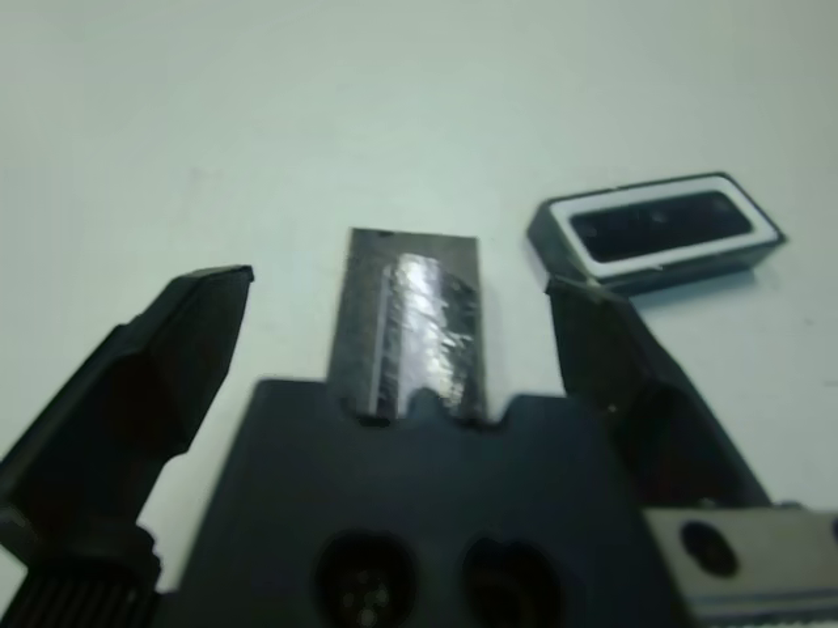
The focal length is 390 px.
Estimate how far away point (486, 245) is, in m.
0.190
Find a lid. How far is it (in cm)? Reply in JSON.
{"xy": [407, 327], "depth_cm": 13.4}
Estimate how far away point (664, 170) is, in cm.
22.1
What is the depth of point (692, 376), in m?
0.160
